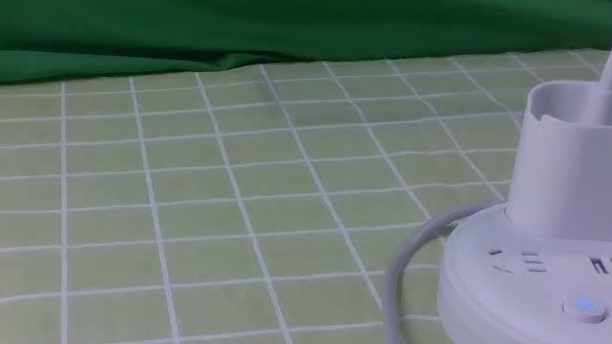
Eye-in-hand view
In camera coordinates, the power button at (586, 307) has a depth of 35 centimeters.
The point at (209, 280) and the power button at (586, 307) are 16 centimeters apart.
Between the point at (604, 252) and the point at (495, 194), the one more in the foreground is the point at (604, 252).
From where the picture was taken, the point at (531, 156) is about 39 centimeters away.
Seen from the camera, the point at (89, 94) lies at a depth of 59 centimeters.
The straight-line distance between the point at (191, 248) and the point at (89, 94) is 20 centimeters.
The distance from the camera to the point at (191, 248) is 43 centimeters.
